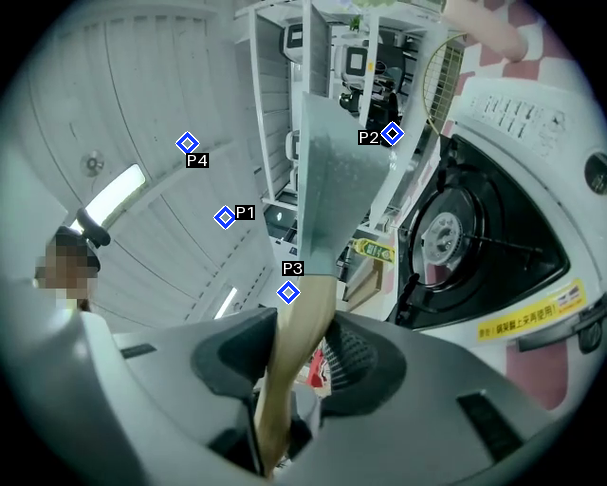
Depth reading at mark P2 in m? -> 1.21 metres
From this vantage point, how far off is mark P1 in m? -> 2.43 metres
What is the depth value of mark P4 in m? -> 1.29 metres
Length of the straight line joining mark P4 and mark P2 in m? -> 2.42 metres
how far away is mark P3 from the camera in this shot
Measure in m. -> 4.26 metres
